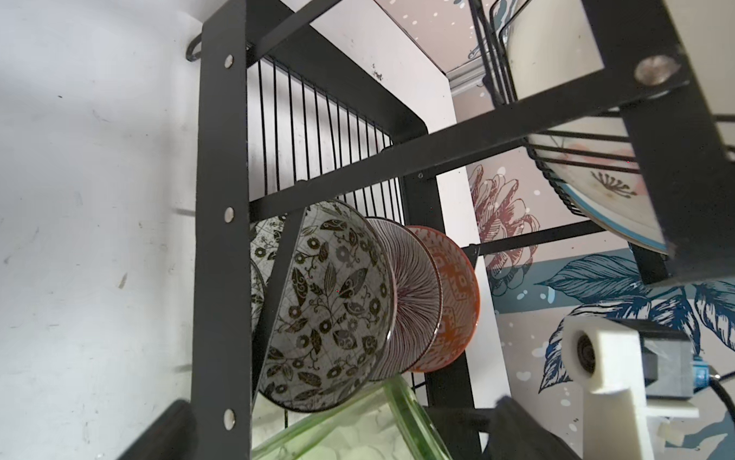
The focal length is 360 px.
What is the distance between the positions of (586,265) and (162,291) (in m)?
0.728

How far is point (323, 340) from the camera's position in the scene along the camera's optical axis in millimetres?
252

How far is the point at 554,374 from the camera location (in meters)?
0.738

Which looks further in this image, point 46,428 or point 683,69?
point 46,428

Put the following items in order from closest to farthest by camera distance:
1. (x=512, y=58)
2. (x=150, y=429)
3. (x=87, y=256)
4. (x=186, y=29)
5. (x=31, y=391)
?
(x=150, y=429) < (x=31, y=391) < (x=87, y=256) < (x=512, y=58) < (x=186, y=29)

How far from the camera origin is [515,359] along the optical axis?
0.782 metres

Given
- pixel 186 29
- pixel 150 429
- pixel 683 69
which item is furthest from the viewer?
pixel 186 29

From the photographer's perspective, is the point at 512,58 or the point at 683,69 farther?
the point at 512,58

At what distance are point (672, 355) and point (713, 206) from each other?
123mm

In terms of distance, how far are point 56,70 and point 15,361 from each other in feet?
0.465

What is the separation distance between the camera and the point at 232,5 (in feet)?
0.763

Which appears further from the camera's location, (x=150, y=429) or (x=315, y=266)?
(x=315, y=266)

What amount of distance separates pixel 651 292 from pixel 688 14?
0.600 meters

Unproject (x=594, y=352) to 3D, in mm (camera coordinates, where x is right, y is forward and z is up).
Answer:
(117, 204, -58)

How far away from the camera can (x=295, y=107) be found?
34.7 centimetres

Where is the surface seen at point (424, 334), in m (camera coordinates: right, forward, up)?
(0.037, 0.257, -0.065)

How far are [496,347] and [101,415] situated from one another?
647mm

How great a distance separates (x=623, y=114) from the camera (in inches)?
4.36

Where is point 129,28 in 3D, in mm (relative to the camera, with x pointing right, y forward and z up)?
(-159, 225, 125)

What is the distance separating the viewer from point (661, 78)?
10.5cm

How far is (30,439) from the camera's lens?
157 millimetres

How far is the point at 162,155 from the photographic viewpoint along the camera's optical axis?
230 millimetres

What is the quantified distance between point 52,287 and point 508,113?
8.52 inches
